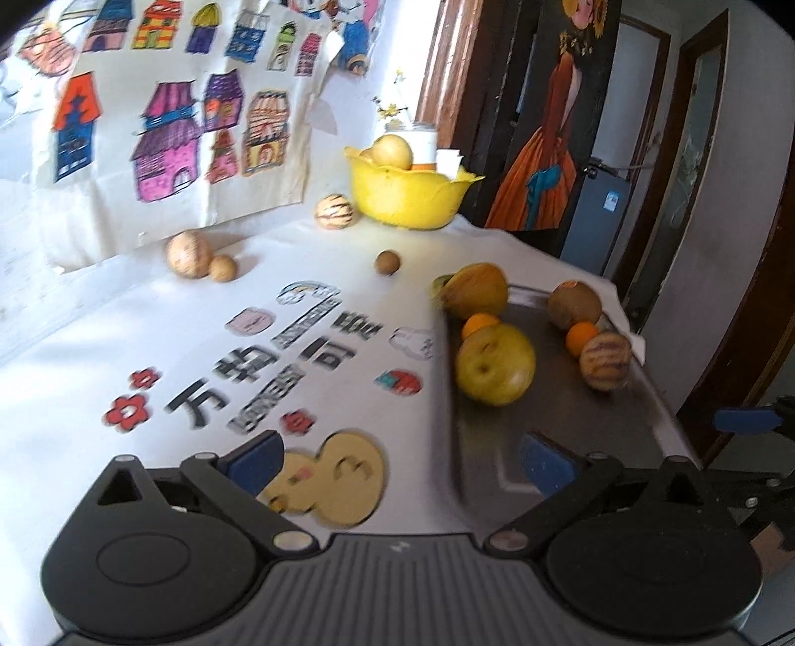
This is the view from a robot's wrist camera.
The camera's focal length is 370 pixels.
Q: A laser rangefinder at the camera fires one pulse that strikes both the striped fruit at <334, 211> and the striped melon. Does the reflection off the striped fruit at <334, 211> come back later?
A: yes
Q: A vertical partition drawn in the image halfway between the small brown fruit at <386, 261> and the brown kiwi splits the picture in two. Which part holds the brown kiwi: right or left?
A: right
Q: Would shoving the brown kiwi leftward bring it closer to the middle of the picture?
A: yes
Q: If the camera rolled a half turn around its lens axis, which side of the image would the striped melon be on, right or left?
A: left
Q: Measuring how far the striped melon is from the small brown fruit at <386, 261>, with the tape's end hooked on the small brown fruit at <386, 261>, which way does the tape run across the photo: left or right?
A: right
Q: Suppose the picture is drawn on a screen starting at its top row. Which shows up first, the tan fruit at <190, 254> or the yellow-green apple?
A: the tan fruit
